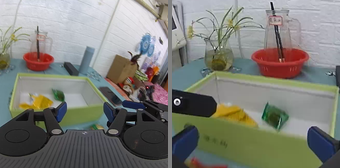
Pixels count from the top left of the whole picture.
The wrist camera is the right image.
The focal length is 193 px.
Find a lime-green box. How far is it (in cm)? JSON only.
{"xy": [257, 148], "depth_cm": 26.4}
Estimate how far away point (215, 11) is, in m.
0.769
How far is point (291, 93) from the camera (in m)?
0.386
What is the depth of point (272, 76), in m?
0.606
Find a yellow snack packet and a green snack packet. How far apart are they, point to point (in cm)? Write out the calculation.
Yellow snack packet: at (235, 113), depth ≈ 38.3 cm
Green snack packet: at (274, 115), depth ≈ 38.1 cm
Offset across the image ≈ 7.9 cm
Depth offset = 38.3 - 38.1 = 0.2 cm
Distance = √(offset across the image² + depth offset²) = √(7.9² + 0.2²) = 7.9 cm
